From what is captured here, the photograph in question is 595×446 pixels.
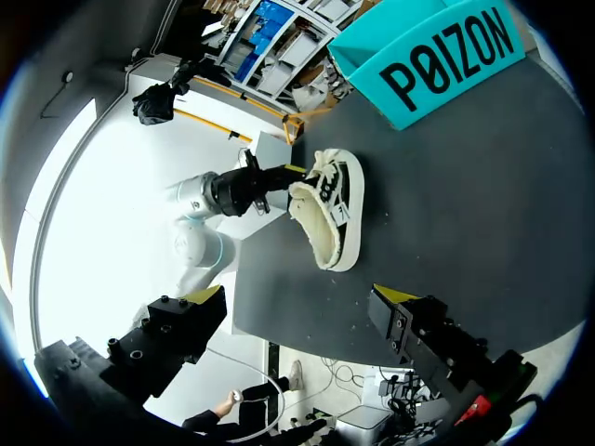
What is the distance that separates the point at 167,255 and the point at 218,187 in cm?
140.6

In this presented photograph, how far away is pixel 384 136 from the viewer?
0.354 metres

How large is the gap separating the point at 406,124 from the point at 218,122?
2.282 m

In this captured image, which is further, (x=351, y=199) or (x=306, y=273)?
(x=306, y=273)

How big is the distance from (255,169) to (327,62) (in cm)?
214.9

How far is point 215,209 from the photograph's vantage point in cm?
38.7

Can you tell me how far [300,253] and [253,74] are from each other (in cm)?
256.4

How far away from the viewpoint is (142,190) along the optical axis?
1.312m

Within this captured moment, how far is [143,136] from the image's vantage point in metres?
1.378

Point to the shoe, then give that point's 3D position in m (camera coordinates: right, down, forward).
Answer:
(331, 218), at (0.054, -0.003, 0.320)

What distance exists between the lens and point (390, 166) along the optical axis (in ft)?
1.068

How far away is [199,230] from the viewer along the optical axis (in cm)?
39.1

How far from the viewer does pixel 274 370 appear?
1452mm

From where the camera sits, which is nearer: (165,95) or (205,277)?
(205,277)

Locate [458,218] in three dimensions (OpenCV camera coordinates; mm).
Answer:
(217, -2, 201)

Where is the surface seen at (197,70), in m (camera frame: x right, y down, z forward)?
(-1.047, -1.559, 1.381)

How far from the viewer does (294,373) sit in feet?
4.050

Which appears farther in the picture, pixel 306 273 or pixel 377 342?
pixel 306 273
